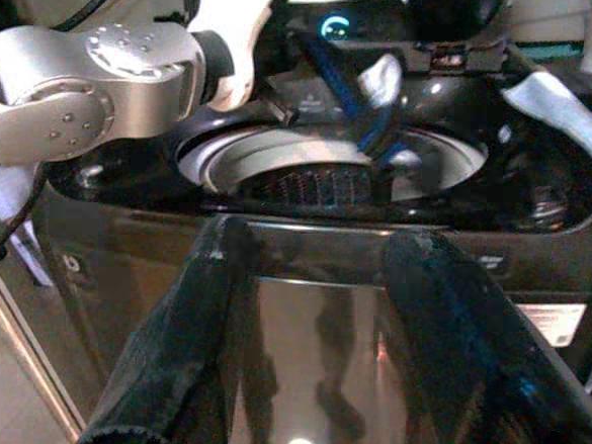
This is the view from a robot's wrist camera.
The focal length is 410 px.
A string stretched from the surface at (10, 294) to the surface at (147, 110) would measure 0.375 metres.
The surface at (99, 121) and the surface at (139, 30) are 0.056 metres apart.
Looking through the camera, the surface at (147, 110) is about 0.217 metres away.
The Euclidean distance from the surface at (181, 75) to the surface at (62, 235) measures 0.289 metres.
